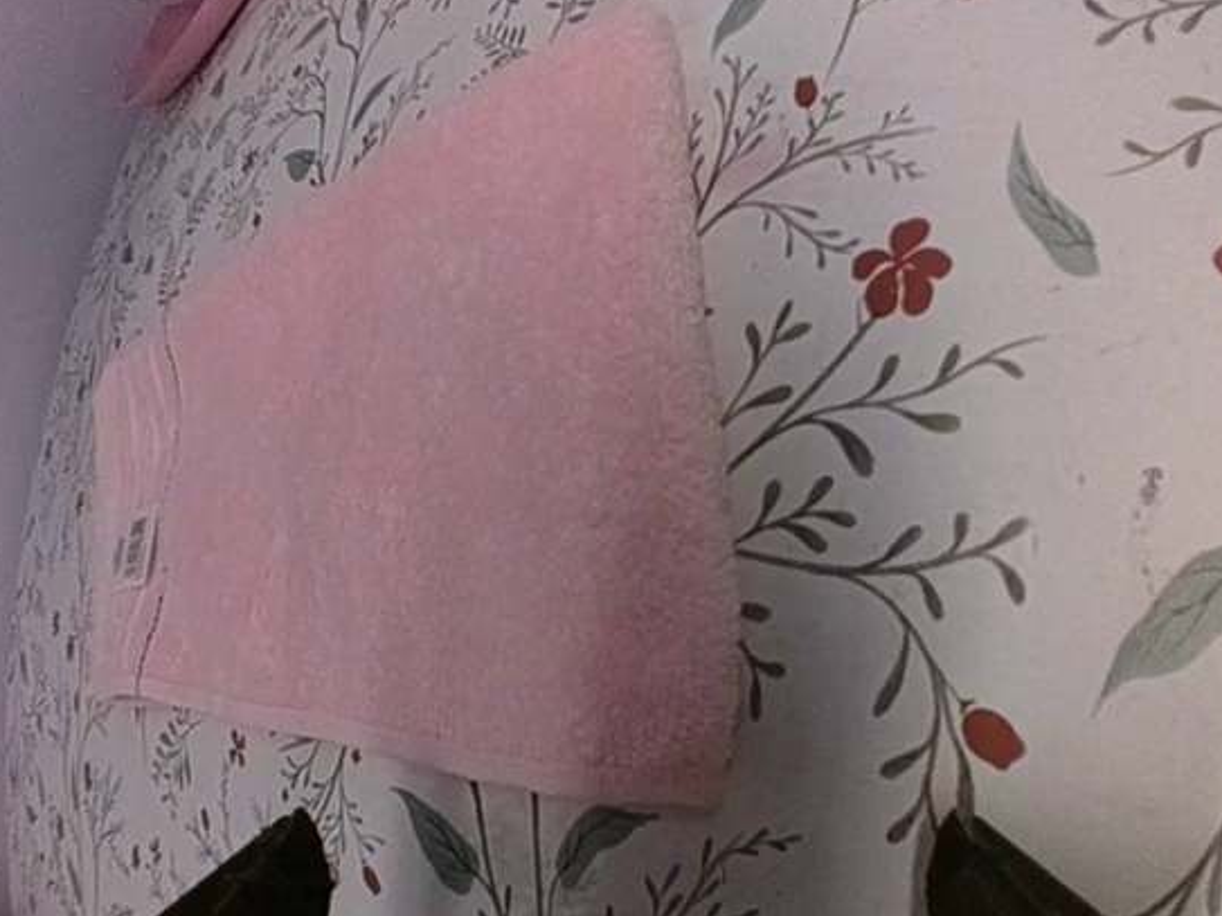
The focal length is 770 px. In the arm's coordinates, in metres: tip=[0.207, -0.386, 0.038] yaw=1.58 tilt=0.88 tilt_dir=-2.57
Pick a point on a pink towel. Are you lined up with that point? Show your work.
Pink towel: pixel (415, 521)
Spot straight below the gripper: (735, 826)
Gap right in the image ≈ -0.079 m
Gap up in the image ≈ 0.063 m
Image right, in the arm's axes = (cos(yaw), sin(yaw)) = (cos(1.58), sin(1.58)) = (-0.009, 1.000)
Image up, in the arm's axes = (-sin(yaw), cos(yaw)) = (-1.000, -0.009)
Move = gap right · image right + gap up · image up = -0.079 · (-0.009, 1.000) + 0.063 · (-1.000, -0.009) = (-0.062, -0.080) m
New position = tip + move = (0.207, -0.386) + (-0.062, -0.080) = (0.145, -0.466) m
Distance to move = √((-0.062)² + (-0.080)²) = 0.101 m
Lined up (within 0.02 m)? 0.101 ≥ 0.02, so no
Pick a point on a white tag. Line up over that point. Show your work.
White tag: pixel (140, 534)
Spot straight below the gripper: (735, 826)
Gap right in the image ≈ -0.279 m
Gap up in the image ≈ 0.079 m
Image right, in the arm's axes = (cos(yaw), sin(yaw)) = (cos(1.58), sin(1.58)) = (-0.009, 1.000)
Image up, in the arm's axes = (-sin(yaw), cos(yaw)) = (-1.000, -0.009)
Move = gap right · image right + gap up · image up = -0.279 · (-0.009, 1.000) + 0.079 · (-1.000, -0.009) = (-0.076, -0.280) m
New position = tip + move = (0.207, -0.386) + (-0.076, -0.280) = (0.131, -0.666) m
Distance to move = √((-0.076)² + (-0.280)²) = 0.290 m
Lined up to begin with (within 0.02 m)? 0.290 ≥ 0.02, so no
